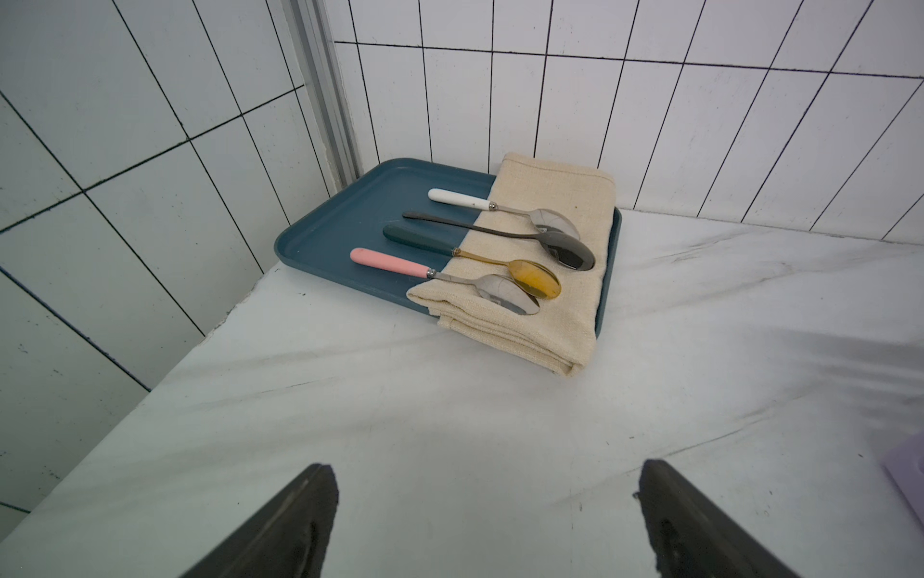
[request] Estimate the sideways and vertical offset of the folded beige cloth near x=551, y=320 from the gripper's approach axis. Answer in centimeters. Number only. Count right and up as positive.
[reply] 5.5, -3.9
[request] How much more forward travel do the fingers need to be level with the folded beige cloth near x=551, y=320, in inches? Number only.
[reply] 5.6
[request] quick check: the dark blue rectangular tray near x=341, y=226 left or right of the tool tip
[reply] left
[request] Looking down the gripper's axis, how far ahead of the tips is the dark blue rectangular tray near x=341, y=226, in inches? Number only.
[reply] 10.9
